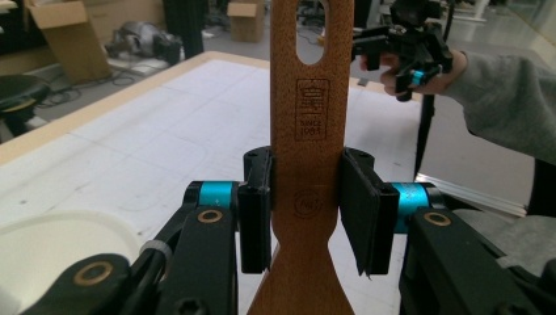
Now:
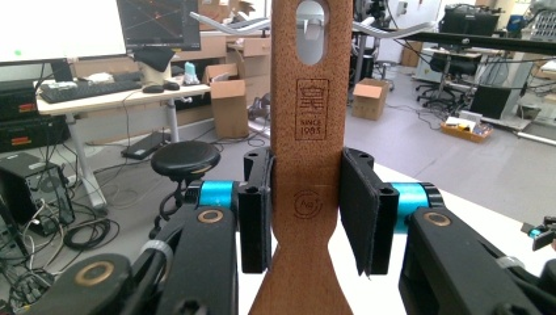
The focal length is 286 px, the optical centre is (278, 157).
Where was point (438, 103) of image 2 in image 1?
[317, 19]
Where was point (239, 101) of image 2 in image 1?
[83, 31]
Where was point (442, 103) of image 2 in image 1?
[320, 19]
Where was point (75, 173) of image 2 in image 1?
out of view
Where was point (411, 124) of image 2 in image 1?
hidden
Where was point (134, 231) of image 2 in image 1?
out of view
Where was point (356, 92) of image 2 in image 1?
[230, 13]
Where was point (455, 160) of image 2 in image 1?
hidden
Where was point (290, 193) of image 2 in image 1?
moved
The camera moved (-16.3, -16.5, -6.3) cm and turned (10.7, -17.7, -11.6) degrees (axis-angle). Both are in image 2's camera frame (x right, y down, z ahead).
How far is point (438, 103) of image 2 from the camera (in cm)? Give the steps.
In image 1: (317, 19)
Lens distortion: small
Corrected for the turn = (317, 19) rotated by (-10.7, 17.7, 11.6) degrees = (431, 89)
Shift in y = 89 - 103 = -14 px
Pixels from centre = 89 - 157 = -68 px
Depth = (focal length * move down - pixels from centre * move ahead) / shift = (286 * (-16.5) - (-68) * (-6.3)) / (-14) = (-4719 - 428.4) / (-14) = -5147.4 / (-14) = 367.7 cm
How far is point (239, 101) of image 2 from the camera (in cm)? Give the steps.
In image 1: (83, 31)
Lens distortion: small
Corrected for the turn = (83, 31) rotated by (-10.7, 17.7, 11.6) degrees = (218, 80)
Shift in x = 218 - 239 = -21 px
Pixels from centre = 218 - 278 = -60 px
Depth = (focal length * move right - pixels from centre * move ahead) / shift = (286 * (-16.3) - (-60) * (-6.3)) / (-21) = (-4661.8 - 378) / (-21) = -5039.8 / (-21) = 240.0 cm
